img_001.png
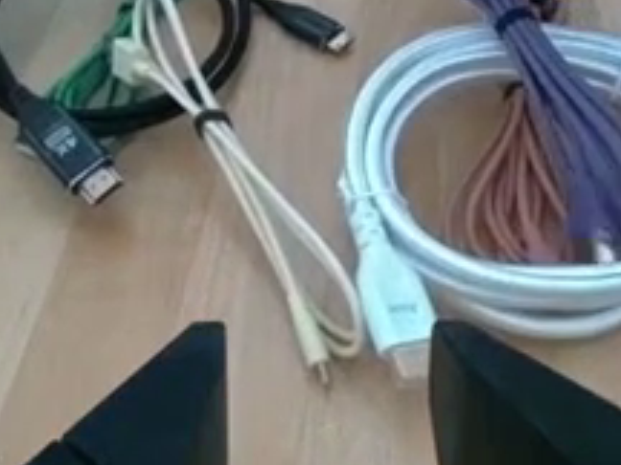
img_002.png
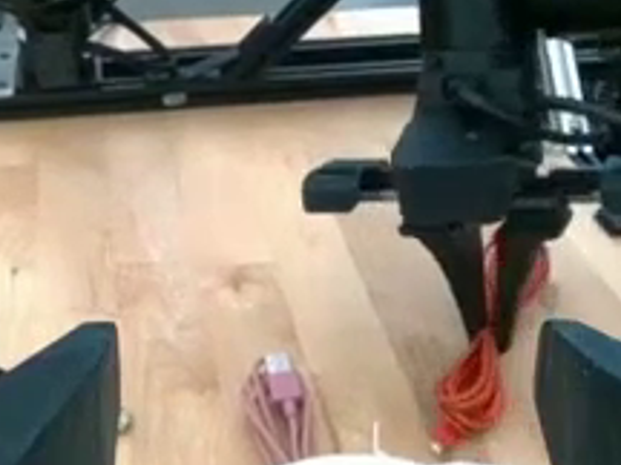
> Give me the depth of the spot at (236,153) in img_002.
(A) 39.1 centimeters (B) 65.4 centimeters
B
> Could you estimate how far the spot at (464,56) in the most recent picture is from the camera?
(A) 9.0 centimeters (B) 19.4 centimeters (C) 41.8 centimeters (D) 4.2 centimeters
C
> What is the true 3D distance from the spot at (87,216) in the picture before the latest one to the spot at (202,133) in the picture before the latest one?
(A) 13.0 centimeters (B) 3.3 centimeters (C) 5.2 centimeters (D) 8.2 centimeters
C
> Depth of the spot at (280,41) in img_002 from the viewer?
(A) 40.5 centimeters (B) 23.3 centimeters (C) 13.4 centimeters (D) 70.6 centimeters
D
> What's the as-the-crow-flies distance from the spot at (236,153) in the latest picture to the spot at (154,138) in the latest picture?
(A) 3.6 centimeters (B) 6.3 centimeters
B
